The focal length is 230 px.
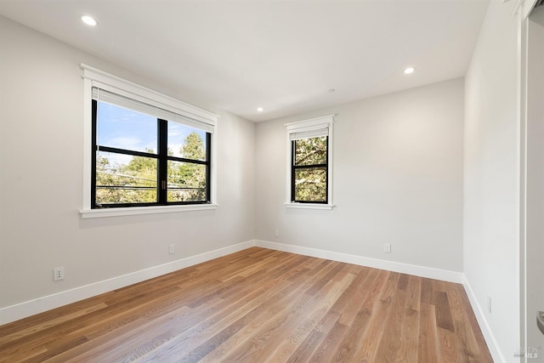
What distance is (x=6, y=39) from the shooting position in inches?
79.1

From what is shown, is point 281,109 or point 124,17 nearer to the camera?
point 124,17

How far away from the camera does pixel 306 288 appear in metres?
2.80

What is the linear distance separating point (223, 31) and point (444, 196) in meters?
3.24

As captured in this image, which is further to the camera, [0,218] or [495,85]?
[0,218]

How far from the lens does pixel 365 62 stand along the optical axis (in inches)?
103

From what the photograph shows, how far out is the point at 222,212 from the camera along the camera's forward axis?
4.13m

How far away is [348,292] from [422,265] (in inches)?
49.6

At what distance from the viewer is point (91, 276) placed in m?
2.52

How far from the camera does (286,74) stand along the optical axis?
2910 mm

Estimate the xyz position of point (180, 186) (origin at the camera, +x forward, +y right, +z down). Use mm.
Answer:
(3551, -1392, 78)

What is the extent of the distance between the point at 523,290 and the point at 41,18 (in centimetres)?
383

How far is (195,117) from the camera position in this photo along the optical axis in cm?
365

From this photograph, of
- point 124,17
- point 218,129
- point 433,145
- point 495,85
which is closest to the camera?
point 495,85

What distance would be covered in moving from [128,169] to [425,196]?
389 centimetres

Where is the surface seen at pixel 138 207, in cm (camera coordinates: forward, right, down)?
(292, -167, 33)

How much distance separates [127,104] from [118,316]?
2.31 meters

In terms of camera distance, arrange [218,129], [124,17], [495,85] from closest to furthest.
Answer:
[495,85] → [124,17] → [218,129]

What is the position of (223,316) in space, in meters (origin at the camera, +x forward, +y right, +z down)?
(2.17, -0.45, 1.26)

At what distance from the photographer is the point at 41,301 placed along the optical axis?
2184 mm

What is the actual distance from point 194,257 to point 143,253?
80cm

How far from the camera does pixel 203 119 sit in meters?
3.78

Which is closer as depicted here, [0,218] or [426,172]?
[0,218]
